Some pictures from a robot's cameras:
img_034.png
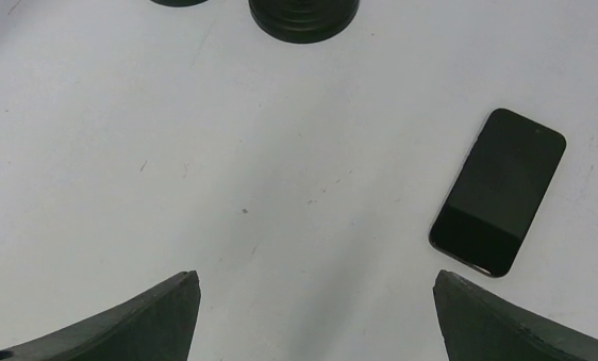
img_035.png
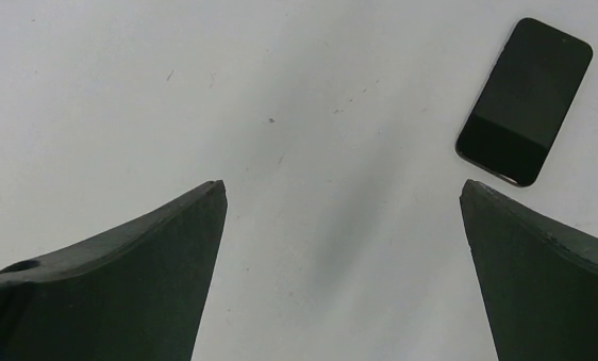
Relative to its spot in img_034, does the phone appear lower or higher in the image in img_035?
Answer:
higher
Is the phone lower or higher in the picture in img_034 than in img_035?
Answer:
lower
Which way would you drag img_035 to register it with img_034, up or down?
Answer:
down
